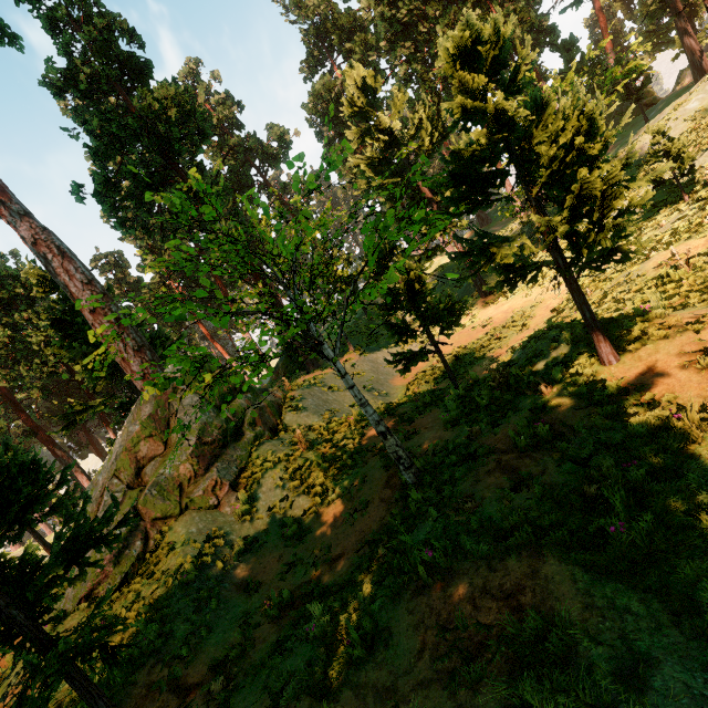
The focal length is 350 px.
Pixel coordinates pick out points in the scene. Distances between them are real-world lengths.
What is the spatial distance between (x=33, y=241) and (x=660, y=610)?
21.5 meters

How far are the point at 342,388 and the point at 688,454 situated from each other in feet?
46.8

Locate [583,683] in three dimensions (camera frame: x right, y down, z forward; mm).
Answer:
(1738, 2491, 2680)

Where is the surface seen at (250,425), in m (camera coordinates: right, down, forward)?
(-3.88, 2.68, 13.27)

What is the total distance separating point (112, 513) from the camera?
17.6ft

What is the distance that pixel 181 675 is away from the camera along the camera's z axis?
5918 millimetres

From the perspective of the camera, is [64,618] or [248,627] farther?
[64,618]

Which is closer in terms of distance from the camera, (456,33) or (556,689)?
(556,689)

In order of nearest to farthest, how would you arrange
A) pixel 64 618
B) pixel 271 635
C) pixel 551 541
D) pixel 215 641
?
pixel 551 541
pixel 271 635
pixel 215 641
pixel 64 618

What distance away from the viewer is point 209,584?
7918 mm

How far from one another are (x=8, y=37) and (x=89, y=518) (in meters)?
31.1

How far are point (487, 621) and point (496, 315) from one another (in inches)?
723

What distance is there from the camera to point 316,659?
15.5 feet

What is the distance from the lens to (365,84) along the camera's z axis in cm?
2155

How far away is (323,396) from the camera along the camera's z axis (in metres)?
17.0

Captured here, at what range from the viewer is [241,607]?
23.8ft

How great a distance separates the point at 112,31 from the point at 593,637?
35750 millimetres

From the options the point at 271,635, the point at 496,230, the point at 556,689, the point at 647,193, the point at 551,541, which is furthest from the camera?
the point at 496,230

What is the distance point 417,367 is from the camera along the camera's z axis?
2031cm

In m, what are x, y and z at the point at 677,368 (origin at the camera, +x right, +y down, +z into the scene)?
(5.23, 0.24, 5.72)

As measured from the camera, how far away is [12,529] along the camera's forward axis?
498cm

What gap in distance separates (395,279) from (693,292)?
8.73m

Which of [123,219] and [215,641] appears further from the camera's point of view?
[123,219]
